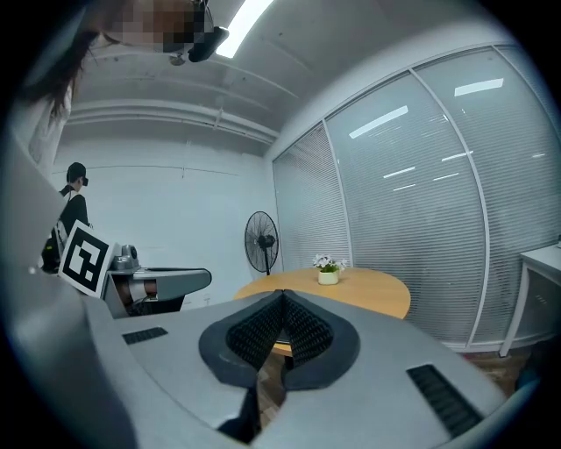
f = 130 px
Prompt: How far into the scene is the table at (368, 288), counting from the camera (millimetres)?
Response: 586 mm

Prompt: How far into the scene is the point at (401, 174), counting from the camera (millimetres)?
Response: 791 mm

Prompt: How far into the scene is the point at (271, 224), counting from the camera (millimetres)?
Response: 1735 mm

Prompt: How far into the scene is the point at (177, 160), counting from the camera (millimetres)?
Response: 1458 mm

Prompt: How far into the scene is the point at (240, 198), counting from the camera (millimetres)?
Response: 1944 mm

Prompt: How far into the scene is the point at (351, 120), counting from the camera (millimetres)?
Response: 1054 mm

